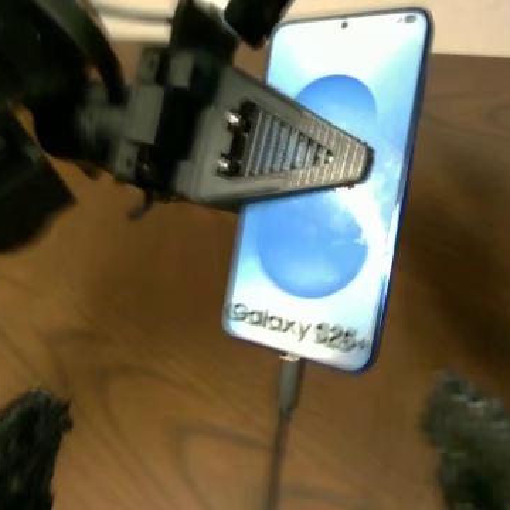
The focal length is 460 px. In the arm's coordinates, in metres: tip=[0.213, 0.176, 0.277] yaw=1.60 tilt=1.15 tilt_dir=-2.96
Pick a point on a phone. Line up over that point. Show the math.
Phone: at (312, 264)
Where the gripper would land: below the image
Gap right in the image: about 0.014 m
Gap up in the image: about 0.093 m
Image right, in the arm's axes = (cos(yaw), sin(yaw)) = (cos(1.60), sin(1.60)) = (-0.029, 1.000)
Image up, in the arm's axes = (-sin(yaw), cos(yaw)) = (-1.000, -0.029)
Move = gap right * image right + gap up * image up = 0.014 * (-0.029, 1.000) + 0.093 * (-1.000, -0.029) = (-0.093, 0.011) m
New position = tip + move = (0.213, 0.176) + (-0.093, 0.011) = (0.120, 0.187) m
Distance to move = sqrt((-0.093)^2 + 0.011^2) = 0.094 m
Lined up before moving (within 0.02 m)? 0.094 >= 0.02, so no
